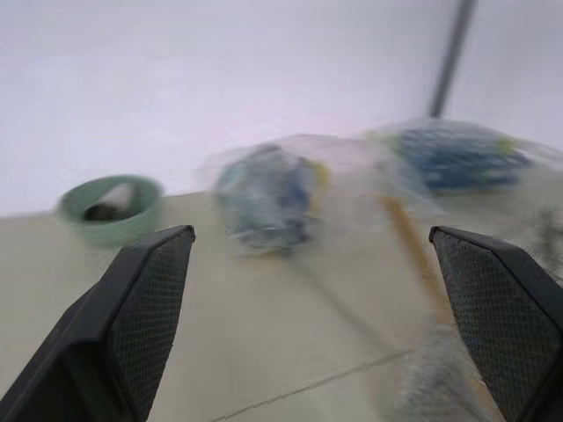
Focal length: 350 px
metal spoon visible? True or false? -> False
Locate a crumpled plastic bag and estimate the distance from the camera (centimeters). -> (x=268, y=196), 50.4 centimeters
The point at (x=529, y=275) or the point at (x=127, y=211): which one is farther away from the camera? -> The point at (x=127, y=211)
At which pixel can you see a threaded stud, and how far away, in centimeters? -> No threaded stud in view, so I can't say.
